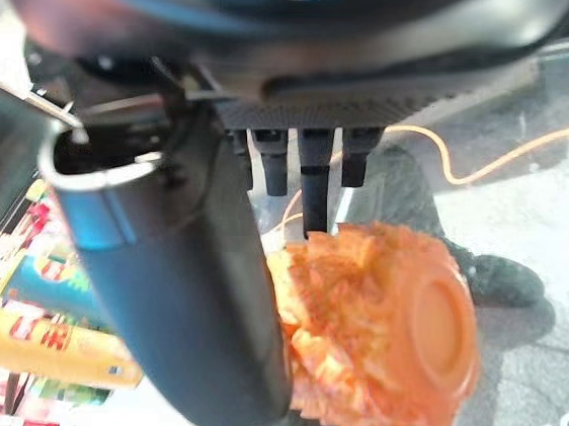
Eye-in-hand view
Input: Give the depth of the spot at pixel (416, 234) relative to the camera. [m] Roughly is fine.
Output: 0.13 meters
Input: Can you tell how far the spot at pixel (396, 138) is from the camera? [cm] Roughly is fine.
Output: 30 centimeters
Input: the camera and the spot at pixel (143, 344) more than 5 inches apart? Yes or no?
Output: no
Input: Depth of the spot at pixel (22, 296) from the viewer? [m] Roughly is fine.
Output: 0.37 meters
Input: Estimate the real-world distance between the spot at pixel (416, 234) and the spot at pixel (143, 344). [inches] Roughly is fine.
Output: 4 inches
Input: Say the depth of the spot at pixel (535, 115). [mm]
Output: 203 millimeters
